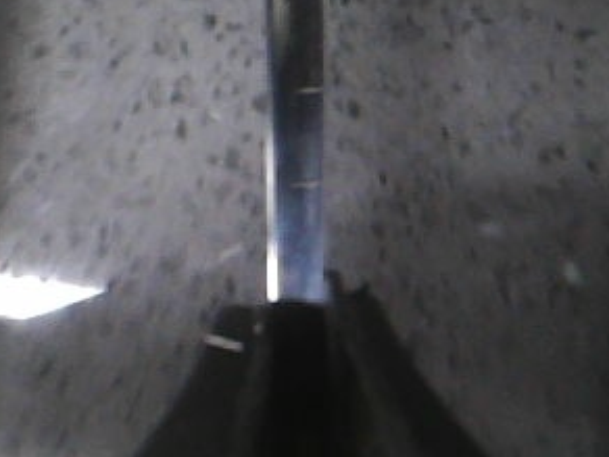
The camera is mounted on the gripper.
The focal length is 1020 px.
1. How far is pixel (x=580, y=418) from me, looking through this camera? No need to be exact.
Approx. 16cm.
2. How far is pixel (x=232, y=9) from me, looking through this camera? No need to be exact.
Approx. 15cm.
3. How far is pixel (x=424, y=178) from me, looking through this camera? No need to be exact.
Approx. 16cm.
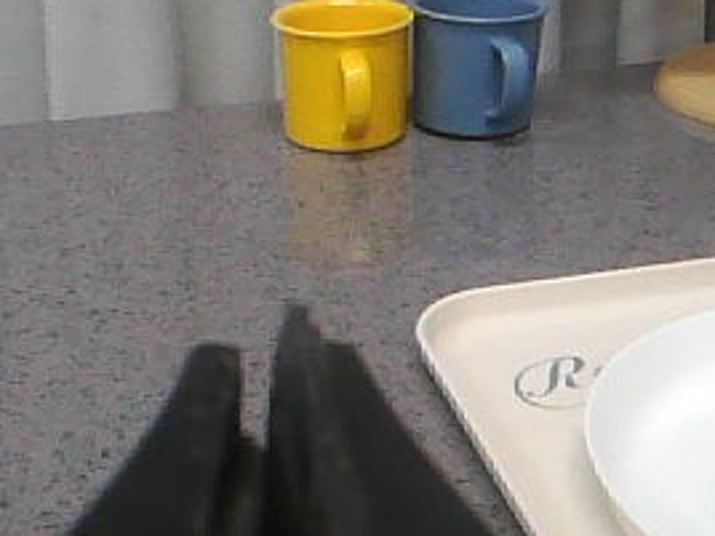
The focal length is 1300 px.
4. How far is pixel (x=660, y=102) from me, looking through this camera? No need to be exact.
Approx. 76cm.
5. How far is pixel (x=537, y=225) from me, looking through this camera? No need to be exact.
Approx. 61cm.
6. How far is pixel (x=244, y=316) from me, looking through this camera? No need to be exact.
Approx. 53cm.
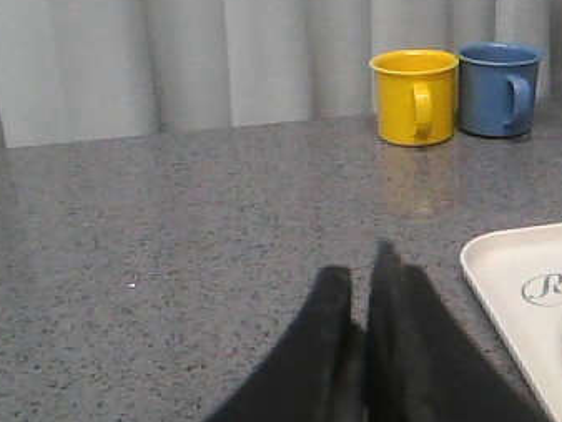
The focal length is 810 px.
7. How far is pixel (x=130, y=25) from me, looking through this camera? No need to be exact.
Approx. 73cm.
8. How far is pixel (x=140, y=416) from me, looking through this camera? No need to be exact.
Approx. 40cm.
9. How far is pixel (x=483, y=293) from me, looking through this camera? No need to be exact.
Approx. 44cm.
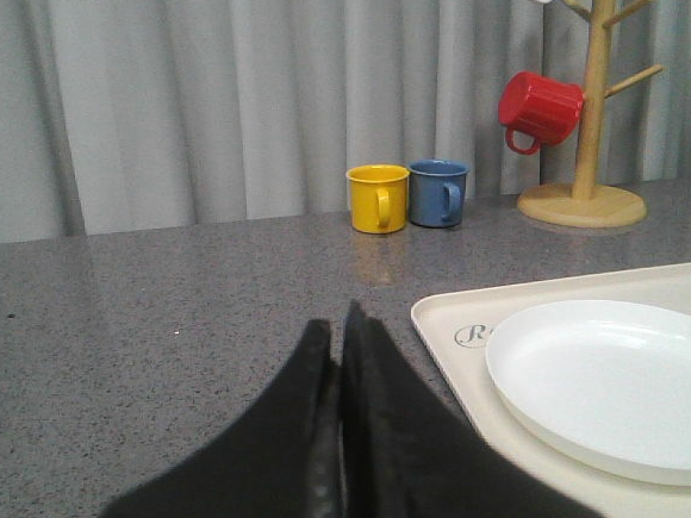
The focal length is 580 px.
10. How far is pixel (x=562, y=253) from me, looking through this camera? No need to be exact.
Approx. 62cm.
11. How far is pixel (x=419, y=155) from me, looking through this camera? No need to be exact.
Approx. 79cm.
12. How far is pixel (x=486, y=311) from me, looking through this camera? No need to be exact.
Approx. 50cm.
